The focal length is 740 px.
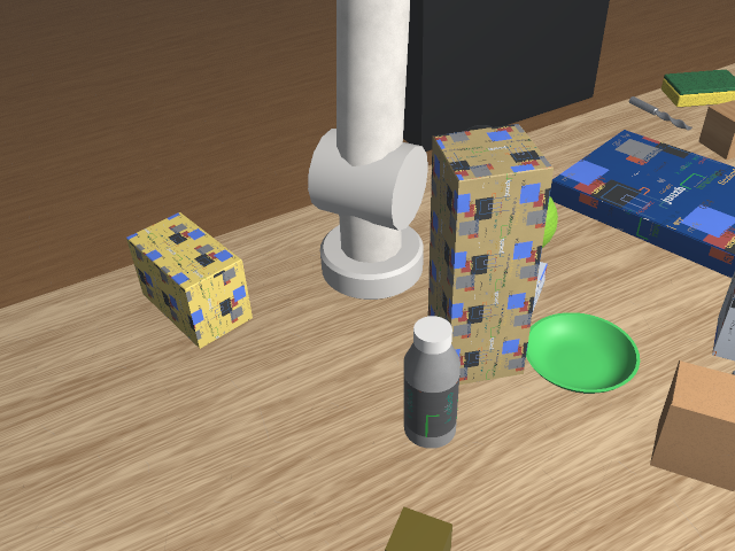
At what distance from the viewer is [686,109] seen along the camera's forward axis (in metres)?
1.093

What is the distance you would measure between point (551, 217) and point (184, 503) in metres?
0.475

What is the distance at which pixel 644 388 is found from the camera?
2.249 ft

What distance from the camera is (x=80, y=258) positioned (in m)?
1.929

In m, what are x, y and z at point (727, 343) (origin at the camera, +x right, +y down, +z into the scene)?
(0.332, 0.063, 0.700)

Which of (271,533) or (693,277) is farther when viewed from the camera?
(693,277)

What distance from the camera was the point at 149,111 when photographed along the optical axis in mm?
2585

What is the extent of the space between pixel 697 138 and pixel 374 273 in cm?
54.4

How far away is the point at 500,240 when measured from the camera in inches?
23.36

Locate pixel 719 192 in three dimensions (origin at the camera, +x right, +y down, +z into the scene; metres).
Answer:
(0.406, -0.096, 0.874)

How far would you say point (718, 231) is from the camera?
0.817 metres

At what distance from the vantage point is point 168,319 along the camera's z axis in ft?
2.551

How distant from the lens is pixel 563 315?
73.3cm

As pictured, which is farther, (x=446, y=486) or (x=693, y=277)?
(x=693, y=277)

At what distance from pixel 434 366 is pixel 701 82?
76.4cm

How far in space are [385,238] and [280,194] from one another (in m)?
1.407

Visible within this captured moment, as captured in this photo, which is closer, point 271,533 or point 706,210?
point 271,533
